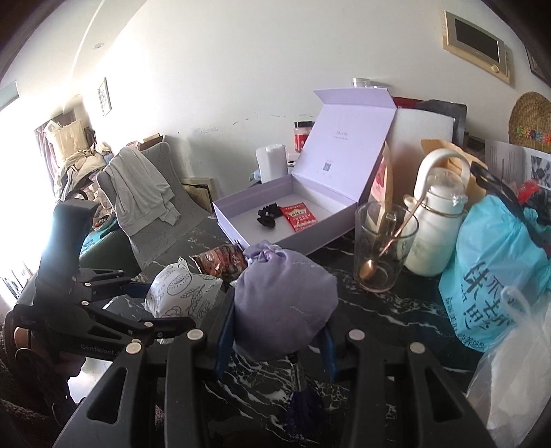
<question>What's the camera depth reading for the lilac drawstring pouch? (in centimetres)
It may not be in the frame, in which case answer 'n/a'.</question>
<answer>Approximately 9.1 centimeters.</answer>
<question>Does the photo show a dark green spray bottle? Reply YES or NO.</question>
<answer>NO.</answer>
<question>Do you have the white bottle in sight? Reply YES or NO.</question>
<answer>YES.</answer>
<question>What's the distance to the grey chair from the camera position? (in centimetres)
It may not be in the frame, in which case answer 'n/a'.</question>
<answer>The depth is 93.6 centimeters.</answer>
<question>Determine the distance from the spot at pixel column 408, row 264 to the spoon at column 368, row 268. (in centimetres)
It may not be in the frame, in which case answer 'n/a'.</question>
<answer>My estimate is 8.9 centimeters.</answer>
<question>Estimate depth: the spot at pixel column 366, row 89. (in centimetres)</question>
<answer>About 32.4 centimeters from the camera.</answer>
